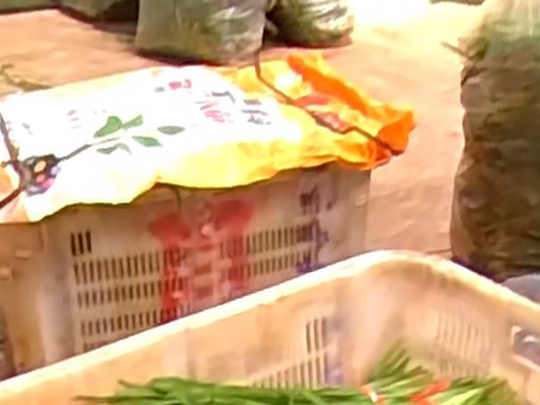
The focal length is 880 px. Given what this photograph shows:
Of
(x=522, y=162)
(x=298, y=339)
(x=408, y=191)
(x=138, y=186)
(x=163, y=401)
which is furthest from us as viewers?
(x=408, y=191)

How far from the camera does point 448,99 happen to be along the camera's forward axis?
8.886 feet

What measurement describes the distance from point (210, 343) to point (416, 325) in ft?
0.905

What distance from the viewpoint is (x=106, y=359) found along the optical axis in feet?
2.820

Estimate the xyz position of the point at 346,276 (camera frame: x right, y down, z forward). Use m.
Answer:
(0.086, 0.084, 1.002)

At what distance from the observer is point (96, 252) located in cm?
124.9

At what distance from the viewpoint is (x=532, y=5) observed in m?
1.488

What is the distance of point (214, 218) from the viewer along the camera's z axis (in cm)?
130.8

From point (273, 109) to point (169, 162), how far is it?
0.876 ft

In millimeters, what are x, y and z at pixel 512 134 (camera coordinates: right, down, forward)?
(407, -113, 1483)

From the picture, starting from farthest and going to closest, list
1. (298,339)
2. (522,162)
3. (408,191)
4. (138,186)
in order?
(408,191), (522,162), (138,186), (298,339)

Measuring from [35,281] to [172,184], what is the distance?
24.5 centimetres

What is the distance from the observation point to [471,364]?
1.019m

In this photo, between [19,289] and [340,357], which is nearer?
[340,357]

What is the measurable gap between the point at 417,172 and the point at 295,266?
33.21 inches

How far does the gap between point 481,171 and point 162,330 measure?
2.751 feet

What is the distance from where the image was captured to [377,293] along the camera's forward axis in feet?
3.392

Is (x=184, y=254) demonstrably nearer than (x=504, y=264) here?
Yes

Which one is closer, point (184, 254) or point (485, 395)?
point (485, 395)

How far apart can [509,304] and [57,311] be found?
68.7 centimetres

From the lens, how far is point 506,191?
153.7 centimetres

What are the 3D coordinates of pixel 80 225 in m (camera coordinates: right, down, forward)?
(-0.257, 0.031, 1.201)

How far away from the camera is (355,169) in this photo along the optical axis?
1348mm
